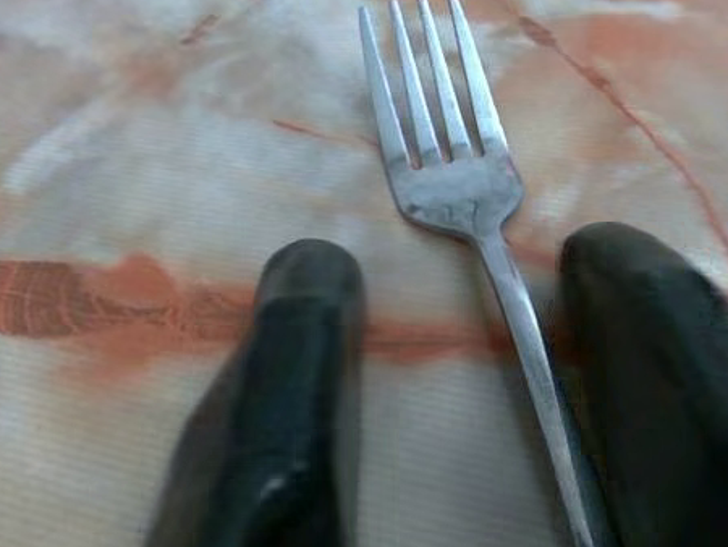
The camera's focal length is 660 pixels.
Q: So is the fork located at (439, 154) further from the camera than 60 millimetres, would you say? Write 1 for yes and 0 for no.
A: 1
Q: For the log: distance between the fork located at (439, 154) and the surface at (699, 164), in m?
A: roughly 0.049 metres
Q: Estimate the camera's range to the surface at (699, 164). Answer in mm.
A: Looks like 118 millimetres.
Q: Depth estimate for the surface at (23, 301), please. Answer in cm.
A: About 12.0 centimetres from the camera.
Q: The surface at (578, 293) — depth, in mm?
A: Estimated at 97 millimetres.
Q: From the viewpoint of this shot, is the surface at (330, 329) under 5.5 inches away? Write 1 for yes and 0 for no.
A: 1
